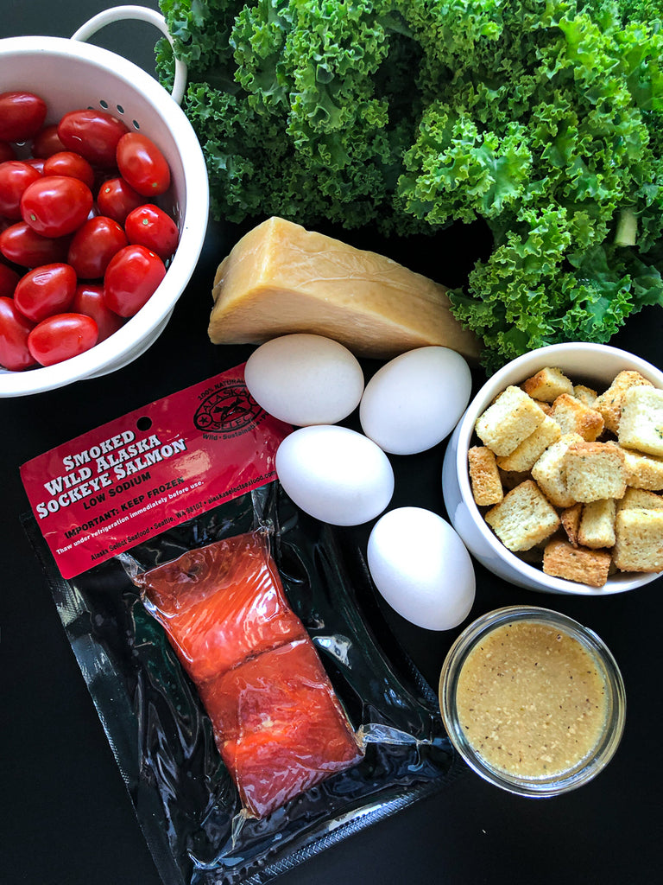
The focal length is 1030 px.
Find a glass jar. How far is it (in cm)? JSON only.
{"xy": [533, 700], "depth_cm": 48.2}
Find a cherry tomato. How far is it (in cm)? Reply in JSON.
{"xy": [132, 280], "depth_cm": 41.8}
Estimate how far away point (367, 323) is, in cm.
45.9
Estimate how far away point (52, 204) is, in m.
0.417
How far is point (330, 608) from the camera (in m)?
0.506
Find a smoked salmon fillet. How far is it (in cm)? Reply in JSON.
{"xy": [253, 669], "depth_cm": 49.1}
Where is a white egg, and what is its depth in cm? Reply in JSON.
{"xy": [421, 568], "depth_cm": 45.9}
